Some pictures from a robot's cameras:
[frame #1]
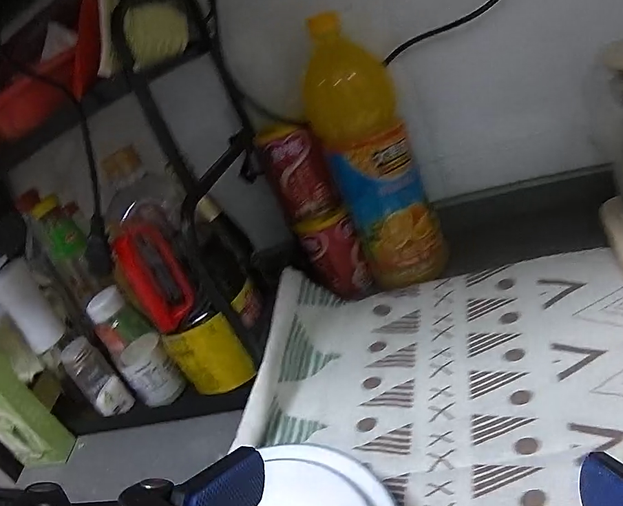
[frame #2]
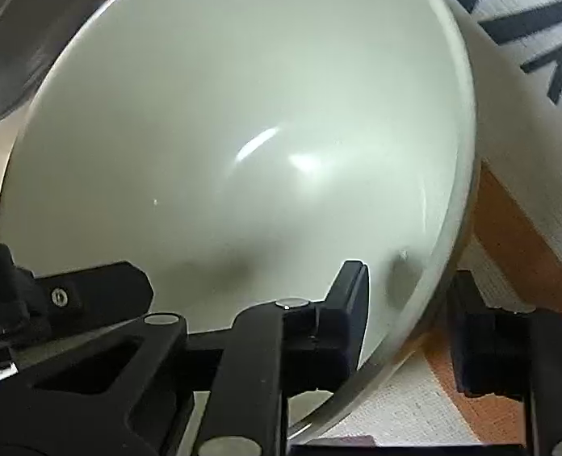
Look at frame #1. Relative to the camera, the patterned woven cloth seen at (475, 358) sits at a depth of 39.6 cm.
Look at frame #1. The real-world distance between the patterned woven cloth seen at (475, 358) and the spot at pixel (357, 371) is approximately 10.7 cm.
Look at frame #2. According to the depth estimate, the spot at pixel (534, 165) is 17.4 cm from the camera.
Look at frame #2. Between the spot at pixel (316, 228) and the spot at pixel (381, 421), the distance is 6.3 cm.
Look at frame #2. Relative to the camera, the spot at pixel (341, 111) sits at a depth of 17.3 cm.
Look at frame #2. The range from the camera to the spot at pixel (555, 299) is 15.8 cm.
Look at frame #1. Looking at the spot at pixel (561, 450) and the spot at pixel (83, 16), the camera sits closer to the spot at pixel (561, 450).
